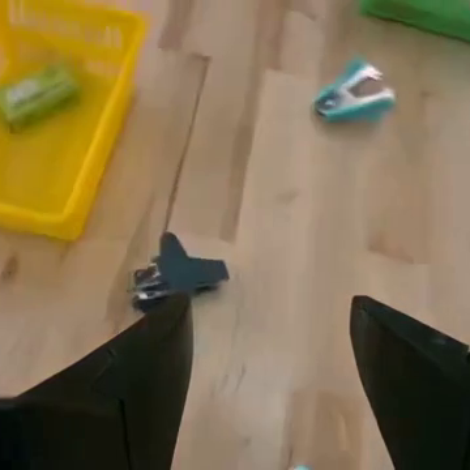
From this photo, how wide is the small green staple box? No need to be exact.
3 cm
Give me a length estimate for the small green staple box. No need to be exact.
6 cm
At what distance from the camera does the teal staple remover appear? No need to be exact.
32 cm
